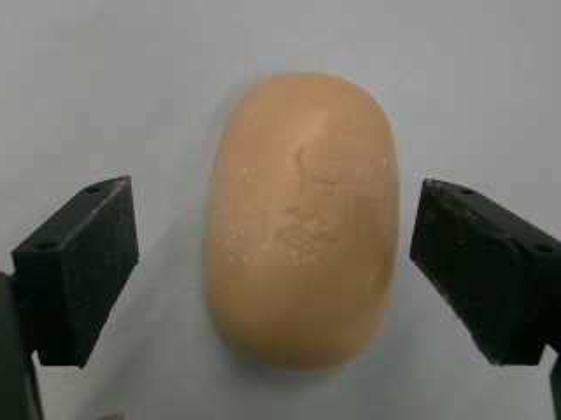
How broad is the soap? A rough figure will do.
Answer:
Close to 6 cm.
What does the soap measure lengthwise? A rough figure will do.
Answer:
That's around 9 cm.
